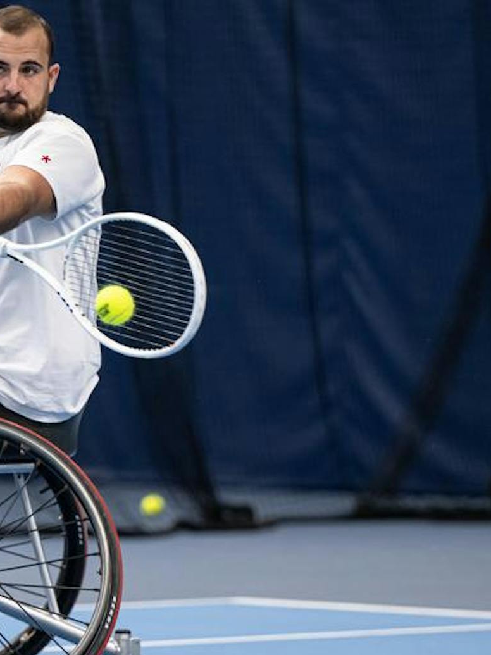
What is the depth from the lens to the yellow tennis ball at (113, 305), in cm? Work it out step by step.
Edges: (115, 284), (115, 326)
Actual span parallel to the image plane ≈ 7.1 cm
Span in pixels = 326 − 284 = 42 px
Focal length ≈ 4160 px
Depth = focal length × actual span / span in pixels = 4160 × 7.1 / 42 = 703.2 cm
